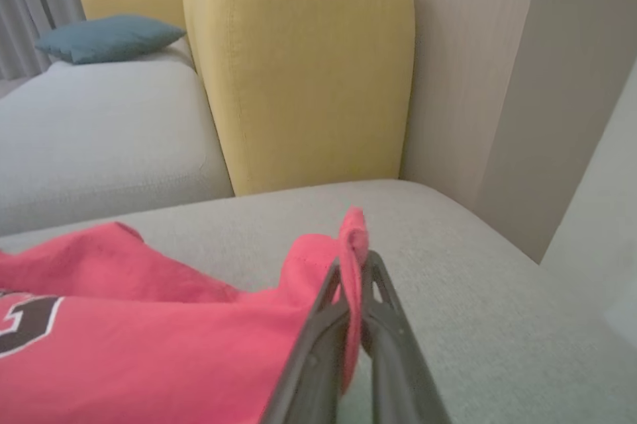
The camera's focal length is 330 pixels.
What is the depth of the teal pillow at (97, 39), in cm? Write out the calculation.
Actual size ≈ 60.7 cm
Opposite edges: (36, 47), (184, 30)
Apparent size = sqrt((184 - 36)^2 + (47 - 30)^2) = 149 px
Distance from the camera = focal length * actual size / apparent size = 330 * 60.7 / 149 = 134.4 cm
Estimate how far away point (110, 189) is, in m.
0.509
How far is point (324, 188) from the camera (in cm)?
46.8
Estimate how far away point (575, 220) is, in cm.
61.3
